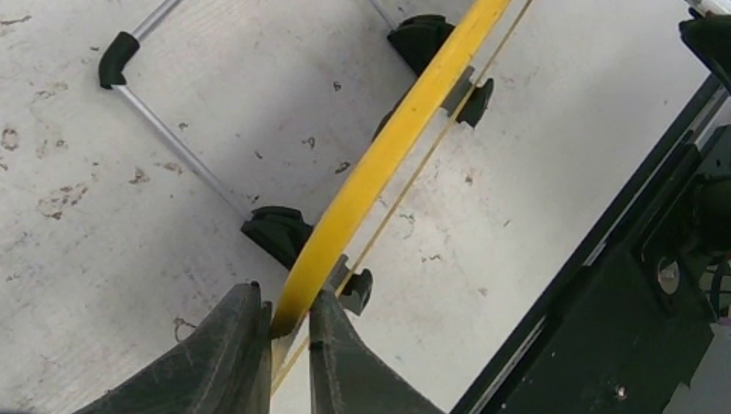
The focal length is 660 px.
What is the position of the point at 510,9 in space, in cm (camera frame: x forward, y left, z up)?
(45.7, -9.7, 13.3)

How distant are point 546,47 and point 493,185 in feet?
0.389

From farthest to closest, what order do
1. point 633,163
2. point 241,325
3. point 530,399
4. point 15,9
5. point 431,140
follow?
point 633,163 → point 530,399 → point 431,140 → point 15,9 → point 241,325

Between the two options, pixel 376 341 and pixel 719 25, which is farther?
pixel 376 341

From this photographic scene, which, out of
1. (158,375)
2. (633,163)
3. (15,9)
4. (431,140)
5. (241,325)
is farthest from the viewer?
(633,163)

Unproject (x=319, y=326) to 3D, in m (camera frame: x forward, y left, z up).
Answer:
(0.115, 0.008, -0.021)

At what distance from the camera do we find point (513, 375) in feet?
1.416

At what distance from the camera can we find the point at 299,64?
348mm

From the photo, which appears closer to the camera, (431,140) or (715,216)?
(431,140)

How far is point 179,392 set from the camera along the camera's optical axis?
8.4 centimetres

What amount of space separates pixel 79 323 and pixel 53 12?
0.134 metres

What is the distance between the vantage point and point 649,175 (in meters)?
0.545

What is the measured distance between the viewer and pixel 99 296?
10.72 inches

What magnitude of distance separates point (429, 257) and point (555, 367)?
132mm

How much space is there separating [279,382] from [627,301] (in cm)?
29.9

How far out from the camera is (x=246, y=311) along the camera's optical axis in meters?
0.122

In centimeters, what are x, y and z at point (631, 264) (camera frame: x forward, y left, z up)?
(50.8, -19.8, -4.4)

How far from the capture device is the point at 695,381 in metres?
0.558

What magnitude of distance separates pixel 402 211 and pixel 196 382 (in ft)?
0.979

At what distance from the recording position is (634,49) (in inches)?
21.60

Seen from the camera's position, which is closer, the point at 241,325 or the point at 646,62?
the point at 241,325

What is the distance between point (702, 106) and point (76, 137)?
1.770ft

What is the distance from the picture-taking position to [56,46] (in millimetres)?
272
